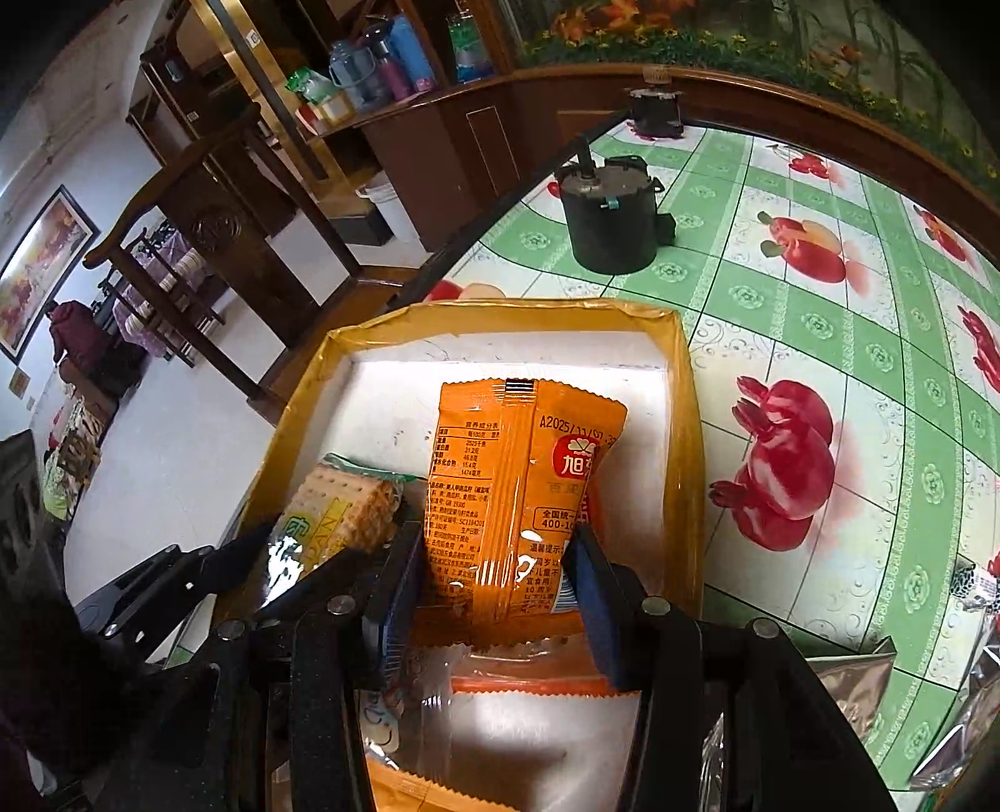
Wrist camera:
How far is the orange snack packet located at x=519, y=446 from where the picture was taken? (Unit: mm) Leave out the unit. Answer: 113
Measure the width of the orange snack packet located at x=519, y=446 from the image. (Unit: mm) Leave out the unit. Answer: 45
